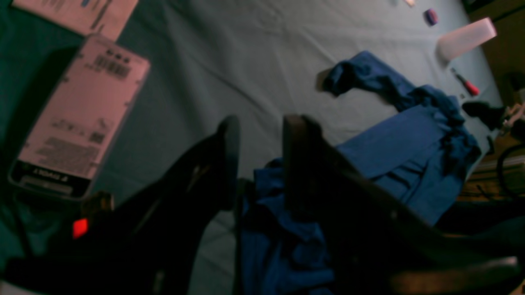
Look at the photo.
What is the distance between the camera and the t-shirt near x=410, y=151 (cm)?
It's about 42.8 cm away.
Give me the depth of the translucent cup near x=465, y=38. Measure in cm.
I'd say 61.9 cm.
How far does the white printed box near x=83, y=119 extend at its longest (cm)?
Somewhere around 12.7 cm.
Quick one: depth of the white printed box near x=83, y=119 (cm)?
Roughly 16.3 cm from the viewpoint.
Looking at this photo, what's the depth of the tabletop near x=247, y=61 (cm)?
28.0 cm, roughly.
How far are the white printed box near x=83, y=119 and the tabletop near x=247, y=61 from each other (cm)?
They're about 18.4 cm apart.
